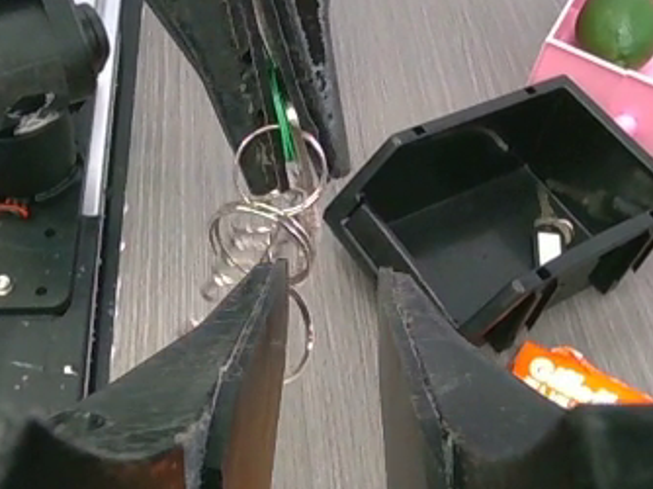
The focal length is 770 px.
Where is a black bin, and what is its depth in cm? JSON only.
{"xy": [442, 206], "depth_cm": 50.9}
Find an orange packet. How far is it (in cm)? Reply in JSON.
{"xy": [560, 372], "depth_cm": 41.7}
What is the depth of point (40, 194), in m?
0.448
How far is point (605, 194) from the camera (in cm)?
49.3
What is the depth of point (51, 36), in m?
0.369
